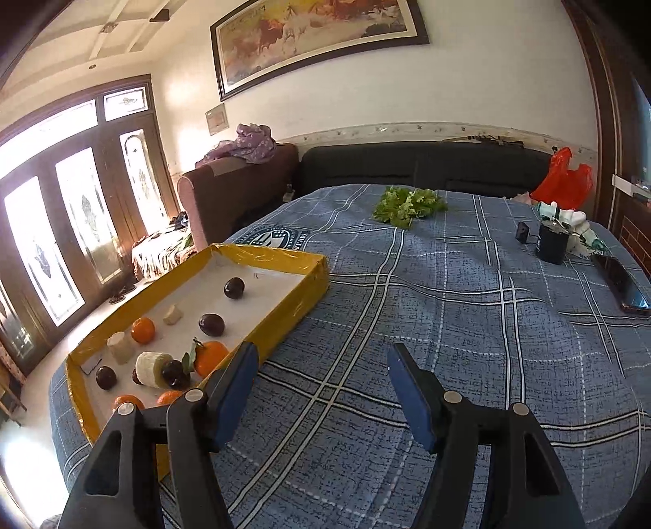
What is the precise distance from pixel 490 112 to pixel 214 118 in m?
2.399

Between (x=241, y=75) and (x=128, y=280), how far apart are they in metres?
2.545

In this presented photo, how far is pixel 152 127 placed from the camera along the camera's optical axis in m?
2.212

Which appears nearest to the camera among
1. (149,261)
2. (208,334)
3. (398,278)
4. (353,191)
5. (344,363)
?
(344,363)

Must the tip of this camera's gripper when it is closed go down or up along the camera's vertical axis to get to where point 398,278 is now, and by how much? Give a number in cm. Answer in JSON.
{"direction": "up", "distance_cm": 3.9}

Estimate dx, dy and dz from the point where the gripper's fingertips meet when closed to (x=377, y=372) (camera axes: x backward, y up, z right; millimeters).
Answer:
(-63, -39, 45)

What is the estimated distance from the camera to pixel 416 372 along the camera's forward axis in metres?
0.087

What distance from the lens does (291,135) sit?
176.5cm

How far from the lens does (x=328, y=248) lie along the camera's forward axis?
1.226ft

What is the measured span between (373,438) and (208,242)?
1402 millimetres

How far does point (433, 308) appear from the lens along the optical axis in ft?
0.783

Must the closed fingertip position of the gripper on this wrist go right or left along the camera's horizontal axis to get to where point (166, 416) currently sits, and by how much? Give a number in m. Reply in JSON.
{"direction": "left", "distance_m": 0.054}

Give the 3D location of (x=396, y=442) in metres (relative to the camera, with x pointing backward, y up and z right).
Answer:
(-0.137, -0.109, 0.050)

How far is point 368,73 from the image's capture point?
1231 millimetres

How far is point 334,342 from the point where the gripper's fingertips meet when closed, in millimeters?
102

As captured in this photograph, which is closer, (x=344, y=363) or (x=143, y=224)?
(x=344, y=363)

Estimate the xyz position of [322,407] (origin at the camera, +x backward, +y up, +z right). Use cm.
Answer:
(-17.3, -9.6, 0.1)

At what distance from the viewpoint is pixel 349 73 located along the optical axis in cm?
128.2

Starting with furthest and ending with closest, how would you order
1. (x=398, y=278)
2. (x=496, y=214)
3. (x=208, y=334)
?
(x=496, y=214)
(x=398, y=278)
(x=208, y=334)

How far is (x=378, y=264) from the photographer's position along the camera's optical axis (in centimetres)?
32.0

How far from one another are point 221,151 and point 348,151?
2.647ft

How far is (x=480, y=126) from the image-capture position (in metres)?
1.090

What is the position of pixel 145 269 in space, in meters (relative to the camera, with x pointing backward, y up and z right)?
(-2.025, 0.107, -1.740)

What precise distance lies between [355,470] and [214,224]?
141.4cm

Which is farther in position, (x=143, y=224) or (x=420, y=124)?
(x=143, y=224)

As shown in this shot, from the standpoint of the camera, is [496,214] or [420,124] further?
[420,124]

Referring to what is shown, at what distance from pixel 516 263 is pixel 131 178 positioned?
3444 mm
